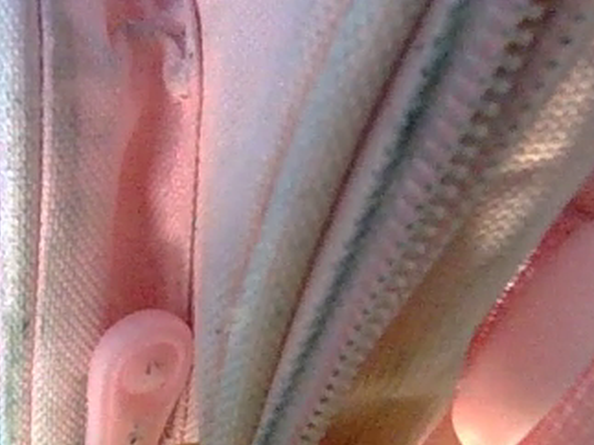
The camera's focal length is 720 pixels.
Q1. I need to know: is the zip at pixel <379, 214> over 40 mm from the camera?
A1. Yes.

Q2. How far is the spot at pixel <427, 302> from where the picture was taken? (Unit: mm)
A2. ~73 mm.

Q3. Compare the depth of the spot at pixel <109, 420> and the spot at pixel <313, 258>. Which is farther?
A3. The spot at pixel <109, 420>.

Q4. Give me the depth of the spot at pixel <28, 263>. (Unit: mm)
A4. ~95 mm.

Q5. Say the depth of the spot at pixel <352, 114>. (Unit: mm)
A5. ~64 mm.

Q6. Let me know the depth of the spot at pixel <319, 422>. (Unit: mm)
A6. ~70 mm.

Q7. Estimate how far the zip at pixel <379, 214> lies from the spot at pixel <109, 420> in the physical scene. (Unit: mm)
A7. ~56 mm.

